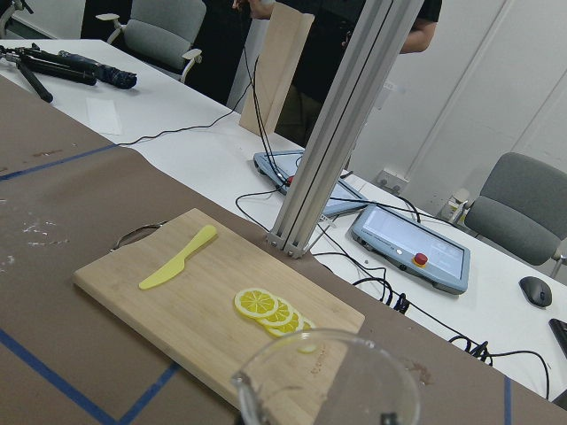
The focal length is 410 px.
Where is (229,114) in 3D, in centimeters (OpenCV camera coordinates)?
(-19.0, -33.6, 142.5)

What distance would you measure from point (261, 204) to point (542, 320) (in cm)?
74.7

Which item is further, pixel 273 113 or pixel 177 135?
pixel 273 113

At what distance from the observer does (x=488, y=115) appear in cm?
222.0

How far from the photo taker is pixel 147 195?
27.71 inches

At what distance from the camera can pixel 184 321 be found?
49.3cm

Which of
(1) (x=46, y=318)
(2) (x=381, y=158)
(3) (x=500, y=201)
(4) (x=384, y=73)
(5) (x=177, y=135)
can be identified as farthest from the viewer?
(2) (x=381, y=158)

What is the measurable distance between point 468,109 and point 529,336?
1.636m

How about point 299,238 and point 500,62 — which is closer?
point 299,238

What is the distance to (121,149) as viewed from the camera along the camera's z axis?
0.789m

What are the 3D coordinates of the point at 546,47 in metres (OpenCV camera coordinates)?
(1.283, -0.805, 2.000)

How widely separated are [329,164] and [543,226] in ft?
5.733

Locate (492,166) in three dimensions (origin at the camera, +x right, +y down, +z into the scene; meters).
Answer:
(1.174, -0.251, 2.317)

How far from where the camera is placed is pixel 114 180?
708 mm

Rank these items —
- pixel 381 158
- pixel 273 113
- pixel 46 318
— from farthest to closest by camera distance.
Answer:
pixel 381 158, pixel 273 113, pixel 46 318

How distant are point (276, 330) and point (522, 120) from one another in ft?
7.132

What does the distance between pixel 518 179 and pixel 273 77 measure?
1336mm

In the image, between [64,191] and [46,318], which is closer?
[46,318]

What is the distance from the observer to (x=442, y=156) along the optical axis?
2404 millimetres

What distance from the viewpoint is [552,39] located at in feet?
6.491

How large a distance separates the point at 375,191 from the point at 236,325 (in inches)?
34.90

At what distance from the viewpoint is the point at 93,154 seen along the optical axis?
0.750 metres

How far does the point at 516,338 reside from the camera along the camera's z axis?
903 millimetres
